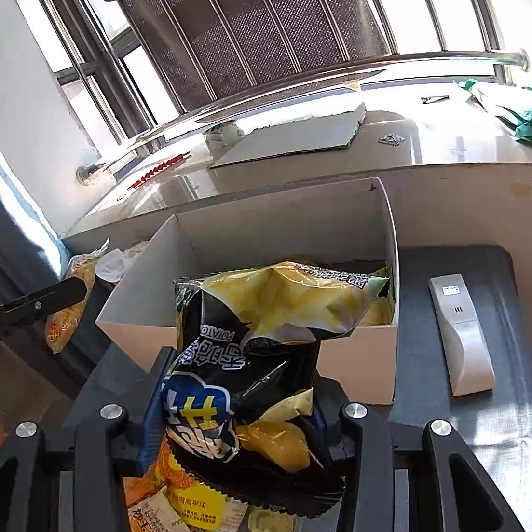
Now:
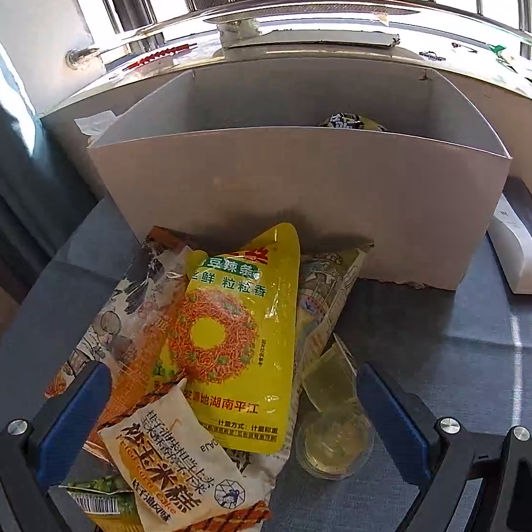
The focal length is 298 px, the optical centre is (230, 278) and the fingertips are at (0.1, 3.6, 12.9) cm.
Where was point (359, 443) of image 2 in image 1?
[288, 525]
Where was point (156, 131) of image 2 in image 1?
[151, 285]
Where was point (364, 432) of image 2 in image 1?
[292, 519]
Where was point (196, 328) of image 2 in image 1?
[171, 458]
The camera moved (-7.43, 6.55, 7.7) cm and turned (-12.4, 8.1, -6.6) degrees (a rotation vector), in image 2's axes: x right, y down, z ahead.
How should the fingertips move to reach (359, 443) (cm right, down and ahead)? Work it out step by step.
Match in image 1: (288, 525)
Lens distortion: too large to triangulate
Depth ≈ 13.8 cm
Right of the camera ≈ 7.3 cm
Down from the camera ≈ 9.4 cm
From the fingertips = (right, down, depth) − fingertips = (7.3, 9.4, 13.8) − (0.1, 3.6, 12.9) = (7.2, 5.8, 0.9) cm
Between the fingers? no
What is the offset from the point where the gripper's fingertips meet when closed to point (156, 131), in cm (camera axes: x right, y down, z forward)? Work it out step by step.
Match in image 1: (151, 285)
Lens distortion: too large to triangulate
Depth ≈ 27.1 cm
Right of the camera ≈ -7.5 cm
Down from the camera ≈ -15.0 cm
From the fingertips = (right, down, depth) − fingertips = (-7.5, -15.0, 27.1) − (0.1, 3.6, 12.9) = (-7.6, -18.6, 14.2) cm
Between the fingers? no
